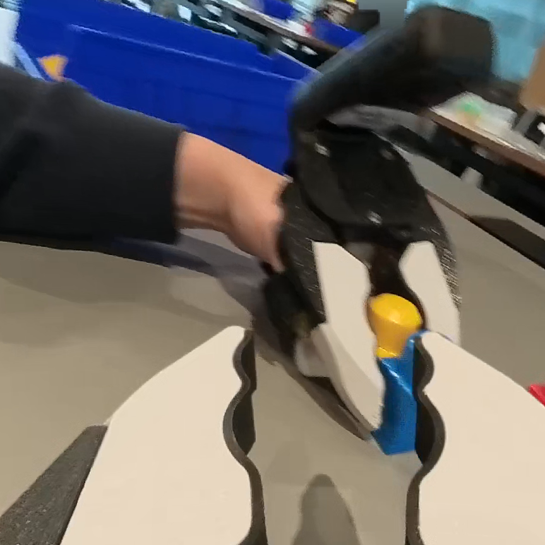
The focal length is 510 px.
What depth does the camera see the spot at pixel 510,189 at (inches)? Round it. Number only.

89

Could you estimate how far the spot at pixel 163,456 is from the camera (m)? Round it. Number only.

0.08

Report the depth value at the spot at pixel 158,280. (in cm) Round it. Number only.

29

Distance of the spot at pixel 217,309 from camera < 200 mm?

No

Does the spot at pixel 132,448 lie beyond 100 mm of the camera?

No

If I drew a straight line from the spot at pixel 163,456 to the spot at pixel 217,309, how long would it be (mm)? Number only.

195

